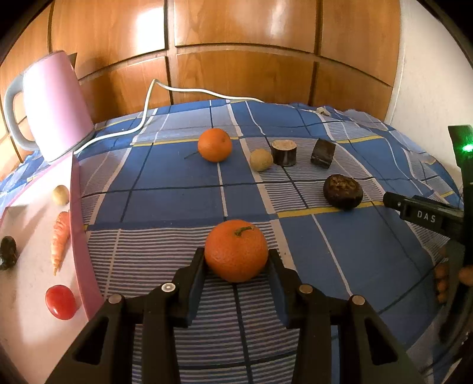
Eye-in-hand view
Exceeds 5 centimetres in width: the small tan fruit at (260, 157)? Yes or no? -> No.
Who's closer to the camera, the small tan fruit at (260, 157) or the dark round wrinkled fruit at (342, 191)? -> dark round wrinkled fruit
